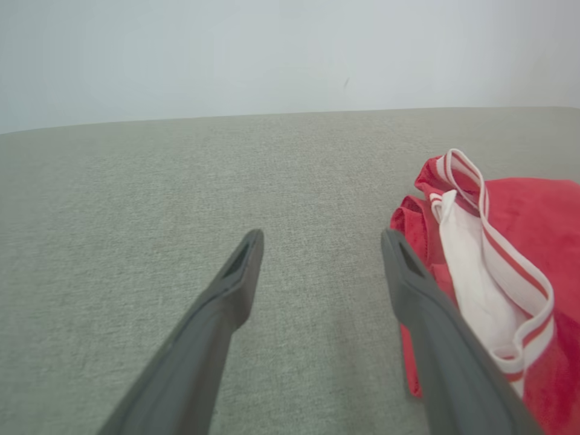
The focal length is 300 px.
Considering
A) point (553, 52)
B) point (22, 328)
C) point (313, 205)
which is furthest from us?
point (553, 52)

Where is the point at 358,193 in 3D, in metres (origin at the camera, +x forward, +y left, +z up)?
(0.235, -0.056, 0.020)

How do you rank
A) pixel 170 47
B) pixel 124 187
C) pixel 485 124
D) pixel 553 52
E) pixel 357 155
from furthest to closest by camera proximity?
pixel 553 52
pixel 170 47
pixel 485 124
pixel 357 155
pixel 124 187

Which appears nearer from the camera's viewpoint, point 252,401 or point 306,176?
point 252,401

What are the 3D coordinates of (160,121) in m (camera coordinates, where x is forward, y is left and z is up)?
(0.380, 0.159, 0.118)

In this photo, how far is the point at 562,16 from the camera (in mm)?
534

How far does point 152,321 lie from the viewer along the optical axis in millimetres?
158

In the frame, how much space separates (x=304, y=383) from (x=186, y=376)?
0.090 meters

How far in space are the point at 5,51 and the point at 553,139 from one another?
31.17 inches

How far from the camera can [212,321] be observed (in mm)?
73

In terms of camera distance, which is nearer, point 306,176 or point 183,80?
point 306,176

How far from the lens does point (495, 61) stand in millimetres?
576

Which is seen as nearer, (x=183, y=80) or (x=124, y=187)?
(x=124, y=187)

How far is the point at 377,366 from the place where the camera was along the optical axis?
0.450ft

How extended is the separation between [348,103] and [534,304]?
1.790ft

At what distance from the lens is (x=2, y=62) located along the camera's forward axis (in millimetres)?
487

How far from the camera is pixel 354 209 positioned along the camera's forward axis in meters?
0.220

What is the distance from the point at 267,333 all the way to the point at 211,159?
0.183 m

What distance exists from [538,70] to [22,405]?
91.2cm

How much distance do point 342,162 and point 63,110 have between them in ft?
1.756

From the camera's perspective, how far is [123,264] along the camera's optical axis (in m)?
0.186

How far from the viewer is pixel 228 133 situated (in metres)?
0.340

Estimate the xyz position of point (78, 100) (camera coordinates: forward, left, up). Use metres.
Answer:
(0.535, 0.364, 0.202)
